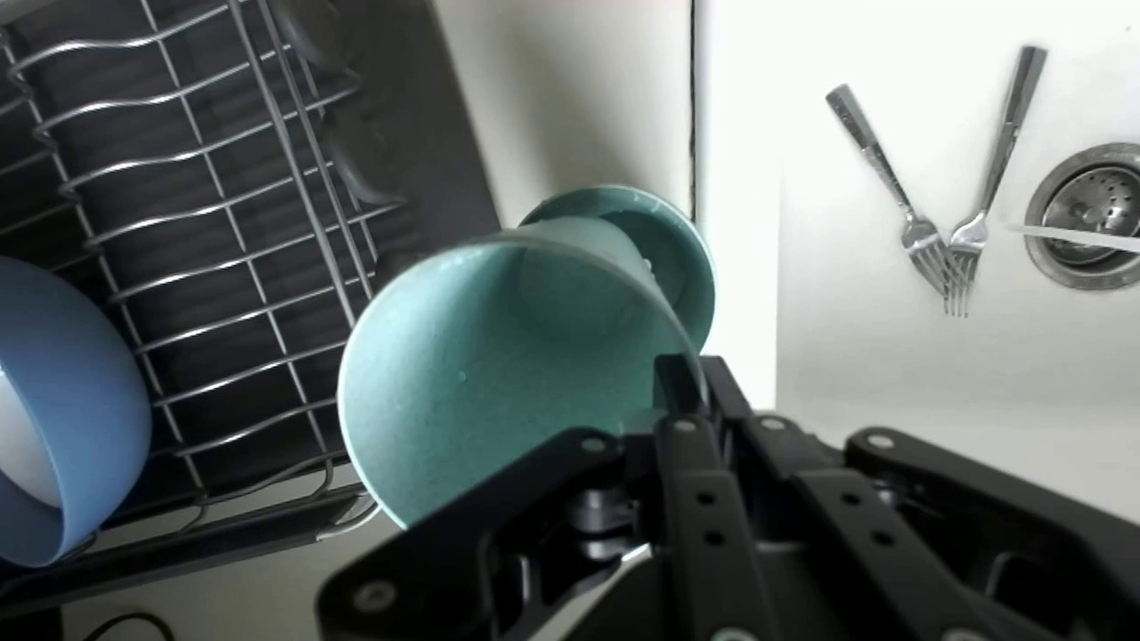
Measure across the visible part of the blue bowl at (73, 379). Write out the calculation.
True size ≈ 12.7 cm
Opposite edges: (75, 290), (75, 545)
Size in the image = 545 - 290 = 255 px
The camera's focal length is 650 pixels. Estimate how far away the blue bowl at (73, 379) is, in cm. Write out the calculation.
Depth = focal length × true size / size in the image = 650 × 12.7 / 255 = 32.4 cm
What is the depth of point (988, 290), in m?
0.529
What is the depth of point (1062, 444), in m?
0.538
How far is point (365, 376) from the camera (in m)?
0.162
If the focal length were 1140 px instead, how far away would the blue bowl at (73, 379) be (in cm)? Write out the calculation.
Depth = focal length × true size / size in the image = 1140 × 12.7 / 255 = 56.8 cm
